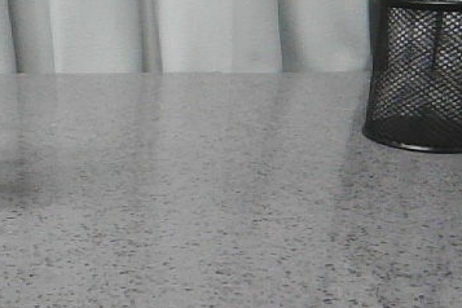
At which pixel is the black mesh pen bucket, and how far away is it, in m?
(438, 95), 0.409 m
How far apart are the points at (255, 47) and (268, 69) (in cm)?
2.8
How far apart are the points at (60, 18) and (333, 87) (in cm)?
31.2
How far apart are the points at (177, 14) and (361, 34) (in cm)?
20.5
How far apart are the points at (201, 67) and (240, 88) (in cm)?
4.7
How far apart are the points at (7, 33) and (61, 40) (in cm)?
5.7
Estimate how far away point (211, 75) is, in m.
0.68
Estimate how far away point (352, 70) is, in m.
0.71
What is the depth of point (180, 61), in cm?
67.3
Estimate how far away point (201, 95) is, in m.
0.68
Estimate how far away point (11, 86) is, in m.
0.68
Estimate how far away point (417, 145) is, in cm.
42.7
